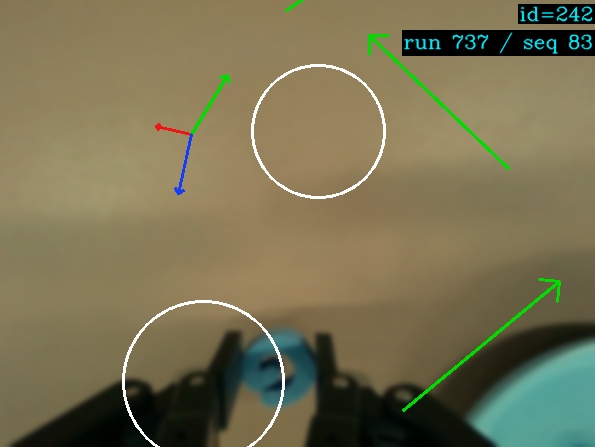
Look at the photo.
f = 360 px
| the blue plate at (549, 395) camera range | 0.187 metres |
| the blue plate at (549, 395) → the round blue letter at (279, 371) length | 0.148 metres |
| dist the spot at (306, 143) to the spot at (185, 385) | 0.120 metres |
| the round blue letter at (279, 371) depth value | 0.146 metres |
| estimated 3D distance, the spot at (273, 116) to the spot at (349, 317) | 0.111 metres |
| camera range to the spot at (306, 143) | 0.181 metres |
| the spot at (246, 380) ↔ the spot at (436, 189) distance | 0.128 metres |
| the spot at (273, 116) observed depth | 0.180 metres |
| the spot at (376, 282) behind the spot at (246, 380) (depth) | 0.044 metres |
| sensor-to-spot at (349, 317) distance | 0.191 metres |
